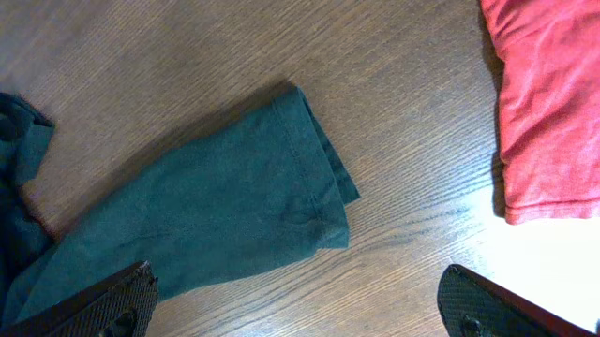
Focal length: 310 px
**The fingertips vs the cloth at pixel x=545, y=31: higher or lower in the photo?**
Lower

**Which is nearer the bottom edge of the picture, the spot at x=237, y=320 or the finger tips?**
The spot at x=237, y=320

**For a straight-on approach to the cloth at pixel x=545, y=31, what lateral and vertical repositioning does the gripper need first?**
Right: 17.0 cm / up: 7.0 cm

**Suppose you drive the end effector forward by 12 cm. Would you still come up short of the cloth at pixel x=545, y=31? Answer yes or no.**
Yes

